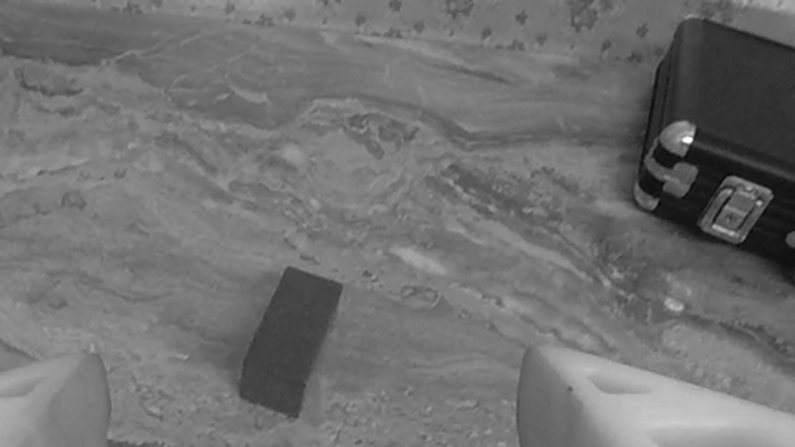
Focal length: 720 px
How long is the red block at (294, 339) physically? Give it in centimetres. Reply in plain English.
Roughly 6.5 cm.

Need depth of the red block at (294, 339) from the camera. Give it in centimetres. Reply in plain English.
About 31.9 cm.

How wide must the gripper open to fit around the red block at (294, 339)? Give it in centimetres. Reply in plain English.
I'd estimate 3.2 cm.

